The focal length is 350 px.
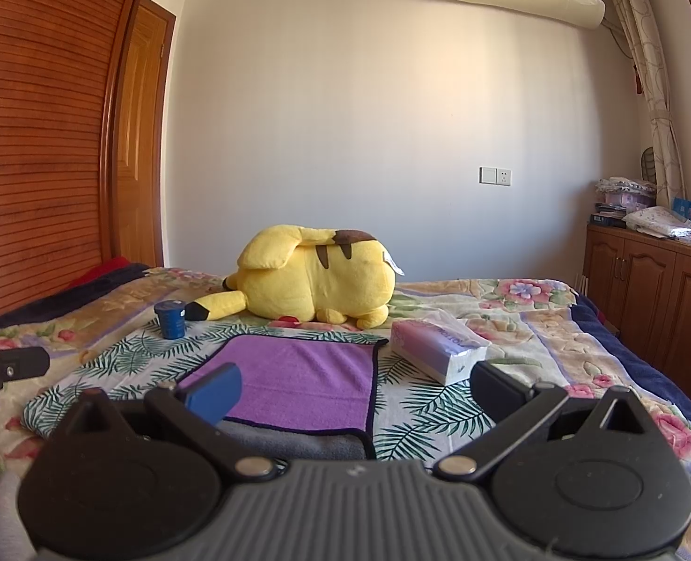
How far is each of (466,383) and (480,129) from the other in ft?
4.851

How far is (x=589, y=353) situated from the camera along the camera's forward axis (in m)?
0.583

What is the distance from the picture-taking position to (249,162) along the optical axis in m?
1.758

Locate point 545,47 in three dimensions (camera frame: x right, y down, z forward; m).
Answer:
(1.078, -1.289, 1.342)

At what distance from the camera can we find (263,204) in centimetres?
180.5

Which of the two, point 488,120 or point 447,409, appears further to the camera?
point 488,120

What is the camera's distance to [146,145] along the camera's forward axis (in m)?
1.649

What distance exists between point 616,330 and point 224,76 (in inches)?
95.02

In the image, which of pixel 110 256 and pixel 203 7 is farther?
pixel 203 7

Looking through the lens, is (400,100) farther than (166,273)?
Yes

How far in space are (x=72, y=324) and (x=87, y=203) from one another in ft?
1.403

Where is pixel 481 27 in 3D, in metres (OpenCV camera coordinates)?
(0.711, -1.364, 1.389)

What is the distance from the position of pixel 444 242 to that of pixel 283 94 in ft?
3.808

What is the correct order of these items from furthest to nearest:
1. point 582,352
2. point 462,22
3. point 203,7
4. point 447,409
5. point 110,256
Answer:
point 203,7 → point 462,22 → point 110,256 → point 582,352 → point 447,409

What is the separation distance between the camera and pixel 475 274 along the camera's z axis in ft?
5.622

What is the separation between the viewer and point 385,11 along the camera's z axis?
1.450 m

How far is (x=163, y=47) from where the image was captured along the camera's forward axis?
154.9cm

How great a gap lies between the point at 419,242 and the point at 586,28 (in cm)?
171.6

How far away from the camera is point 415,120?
1.585m

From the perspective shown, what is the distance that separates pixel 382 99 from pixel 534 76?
0.853 meters

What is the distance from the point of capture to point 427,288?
39.03 inches

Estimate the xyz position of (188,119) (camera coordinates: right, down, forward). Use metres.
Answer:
(-0.935, -0.953, 1.742)

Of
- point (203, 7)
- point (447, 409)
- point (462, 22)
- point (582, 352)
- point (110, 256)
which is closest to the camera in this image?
point (447, 409)
